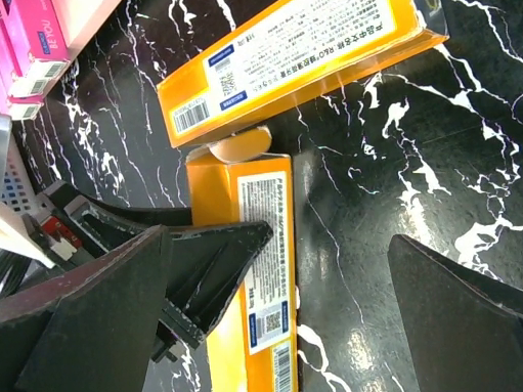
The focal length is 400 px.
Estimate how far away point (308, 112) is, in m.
0.254
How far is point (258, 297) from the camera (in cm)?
26.0
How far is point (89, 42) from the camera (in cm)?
40.3
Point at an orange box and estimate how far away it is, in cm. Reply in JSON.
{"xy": [368, 11], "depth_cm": 17.5}
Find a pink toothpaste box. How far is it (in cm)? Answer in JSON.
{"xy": [29, 18], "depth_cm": 35.7}
